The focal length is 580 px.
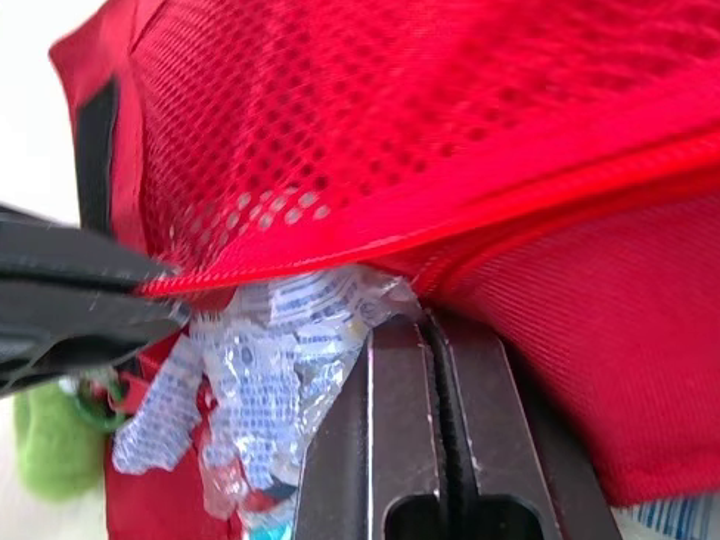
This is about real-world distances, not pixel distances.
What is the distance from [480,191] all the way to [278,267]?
37mm

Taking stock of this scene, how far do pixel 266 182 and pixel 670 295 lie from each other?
0.247 ft

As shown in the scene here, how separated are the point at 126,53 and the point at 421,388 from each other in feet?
0.48

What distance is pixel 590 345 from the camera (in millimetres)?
67

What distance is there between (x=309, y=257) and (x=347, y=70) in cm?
3.6

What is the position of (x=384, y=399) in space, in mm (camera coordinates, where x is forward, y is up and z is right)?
(65, -15, 3)

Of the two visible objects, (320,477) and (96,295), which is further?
(96,295)

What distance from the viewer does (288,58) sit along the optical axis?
0.380 feet

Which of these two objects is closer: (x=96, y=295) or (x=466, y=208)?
(x=466, y=208)

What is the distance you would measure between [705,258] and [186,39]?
0.426 feet

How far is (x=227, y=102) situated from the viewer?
0.13 metres

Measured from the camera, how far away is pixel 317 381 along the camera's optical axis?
10.3 centimetres

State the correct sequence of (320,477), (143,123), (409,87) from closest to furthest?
(320,477) → (409,87) → (143,123)

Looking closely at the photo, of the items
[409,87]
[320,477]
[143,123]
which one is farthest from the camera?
[143,123]

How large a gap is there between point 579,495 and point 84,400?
188 millimetres

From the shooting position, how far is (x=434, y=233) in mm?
71

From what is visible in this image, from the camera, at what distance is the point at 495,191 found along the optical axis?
0.07 m

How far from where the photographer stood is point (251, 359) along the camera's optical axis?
0.11 m

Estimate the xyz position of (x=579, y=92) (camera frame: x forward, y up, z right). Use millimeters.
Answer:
(72, 22, 27)

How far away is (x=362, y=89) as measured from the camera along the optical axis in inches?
3.89

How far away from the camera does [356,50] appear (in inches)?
4.04

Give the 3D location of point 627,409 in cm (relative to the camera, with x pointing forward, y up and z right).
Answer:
(6.5, -1.6, 3.1)
